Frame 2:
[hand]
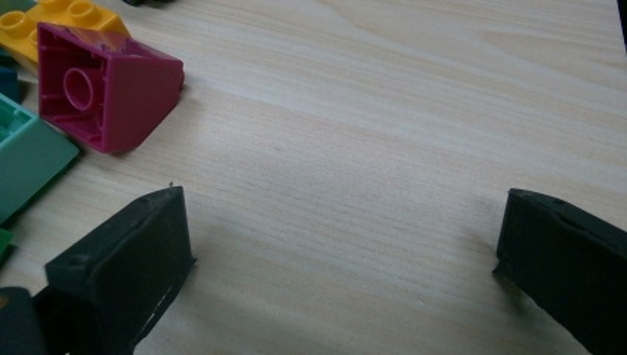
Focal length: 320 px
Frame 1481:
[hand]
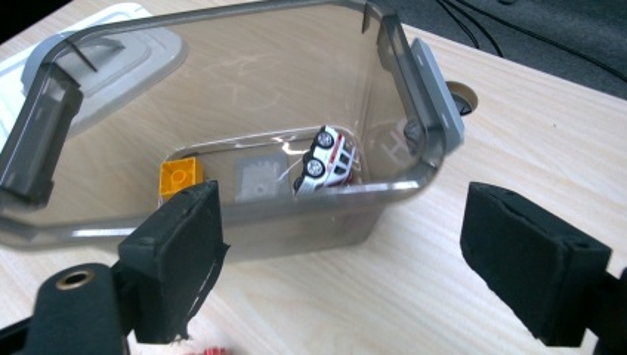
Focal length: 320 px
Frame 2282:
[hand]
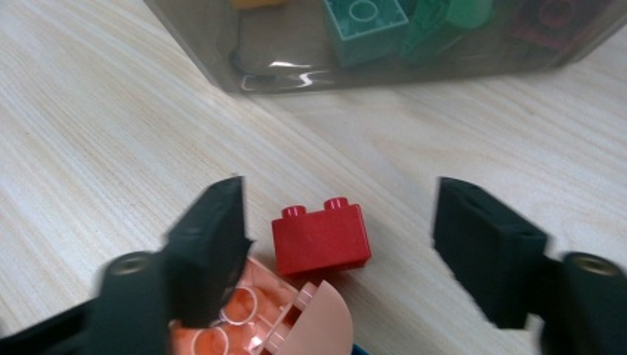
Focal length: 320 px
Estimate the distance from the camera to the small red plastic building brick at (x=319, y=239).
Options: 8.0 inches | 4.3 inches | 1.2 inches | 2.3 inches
4.3 inches
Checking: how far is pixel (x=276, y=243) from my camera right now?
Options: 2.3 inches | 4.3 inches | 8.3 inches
4.3 inches
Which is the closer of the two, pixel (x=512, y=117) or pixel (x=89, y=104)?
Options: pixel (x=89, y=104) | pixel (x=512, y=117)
pixel (x=512, y=117)
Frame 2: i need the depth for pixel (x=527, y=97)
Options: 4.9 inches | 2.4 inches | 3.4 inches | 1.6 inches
4.9 inches
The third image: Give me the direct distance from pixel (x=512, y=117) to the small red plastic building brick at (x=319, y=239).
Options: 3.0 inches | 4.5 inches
4.5 inches
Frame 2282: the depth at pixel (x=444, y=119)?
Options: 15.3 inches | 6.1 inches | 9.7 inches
6.1 inches
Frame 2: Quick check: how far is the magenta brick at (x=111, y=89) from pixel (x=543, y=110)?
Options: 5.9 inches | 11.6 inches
5.9 inches
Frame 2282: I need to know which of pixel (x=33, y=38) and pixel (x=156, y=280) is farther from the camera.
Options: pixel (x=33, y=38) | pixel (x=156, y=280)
pixel (x=33, y=38)
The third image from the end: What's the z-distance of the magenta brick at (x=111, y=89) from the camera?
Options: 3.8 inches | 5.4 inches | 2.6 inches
3.8 inches
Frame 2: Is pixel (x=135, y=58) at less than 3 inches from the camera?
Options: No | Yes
No
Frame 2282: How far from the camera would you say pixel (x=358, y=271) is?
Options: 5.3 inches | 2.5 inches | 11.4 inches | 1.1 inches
5.3 inches
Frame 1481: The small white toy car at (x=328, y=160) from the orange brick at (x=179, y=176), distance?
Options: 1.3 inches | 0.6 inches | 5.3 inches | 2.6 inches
5.3 inches
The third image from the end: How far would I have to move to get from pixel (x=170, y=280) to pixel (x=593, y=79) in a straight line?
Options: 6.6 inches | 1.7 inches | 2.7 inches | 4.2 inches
6.6 inches
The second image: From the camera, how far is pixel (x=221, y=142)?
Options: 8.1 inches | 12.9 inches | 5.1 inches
12.9 inches
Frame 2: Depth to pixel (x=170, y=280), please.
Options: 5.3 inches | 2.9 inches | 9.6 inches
2.9 inches
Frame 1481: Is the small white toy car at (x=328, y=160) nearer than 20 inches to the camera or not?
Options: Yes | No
Yes
